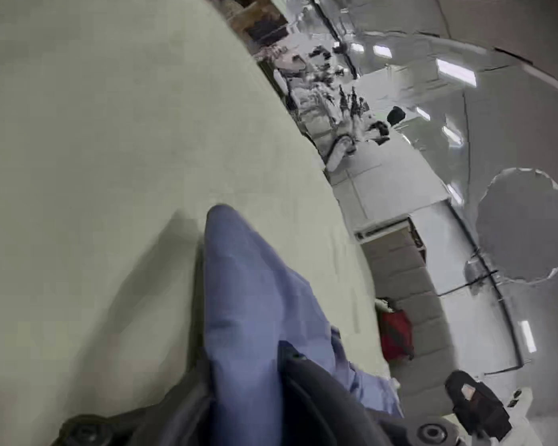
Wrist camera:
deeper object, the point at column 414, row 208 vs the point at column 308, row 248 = point at column 414, row 208
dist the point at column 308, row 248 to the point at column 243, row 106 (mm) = 304
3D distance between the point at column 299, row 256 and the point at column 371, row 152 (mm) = 3789
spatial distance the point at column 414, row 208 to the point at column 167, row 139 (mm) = 3159
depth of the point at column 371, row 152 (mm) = 3575
